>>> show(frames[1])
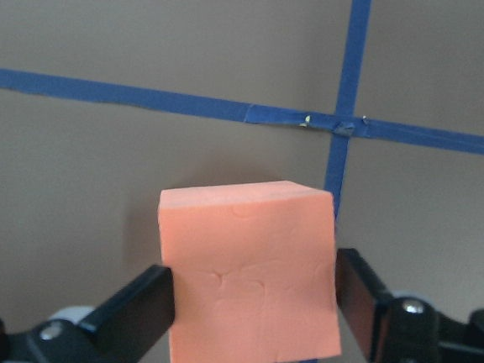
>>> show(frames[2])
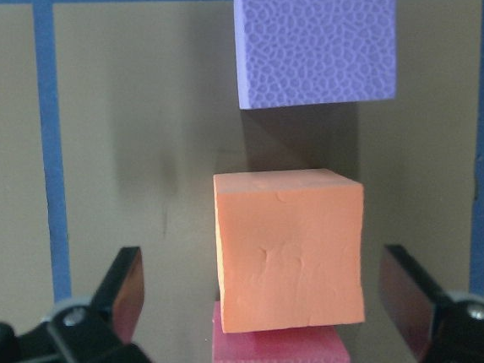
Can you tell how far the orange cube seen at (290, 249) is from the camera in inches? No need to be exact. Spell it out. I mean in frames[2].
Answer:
Six inches.
